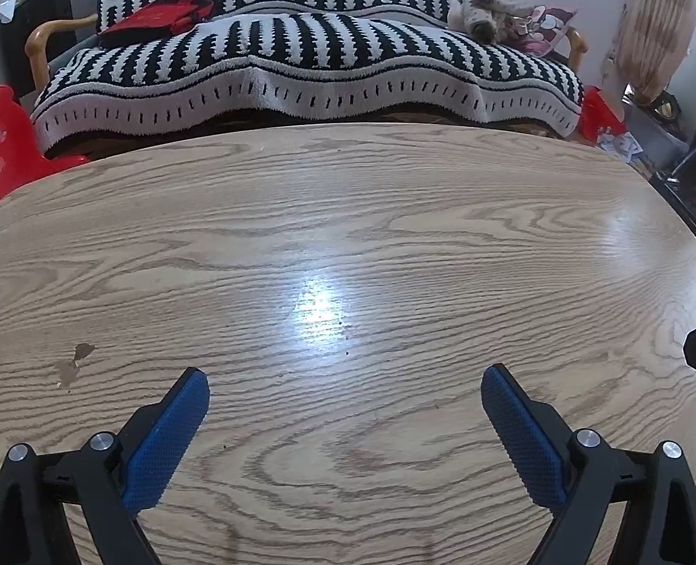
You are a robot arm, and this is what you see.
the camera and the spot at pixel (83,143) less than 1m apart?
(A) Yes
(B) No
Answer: A
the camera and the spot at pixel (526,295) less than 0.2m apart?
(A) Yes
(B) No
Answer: B
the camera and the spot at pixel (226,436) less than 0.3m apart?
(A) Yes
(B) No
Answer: A
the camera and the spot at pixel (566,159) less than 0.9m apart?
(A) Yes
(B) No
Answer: A
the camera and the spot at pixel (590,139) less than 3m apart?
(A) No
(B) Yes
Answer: B
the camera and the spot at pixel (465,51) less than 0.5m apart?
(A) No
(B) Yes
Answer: A
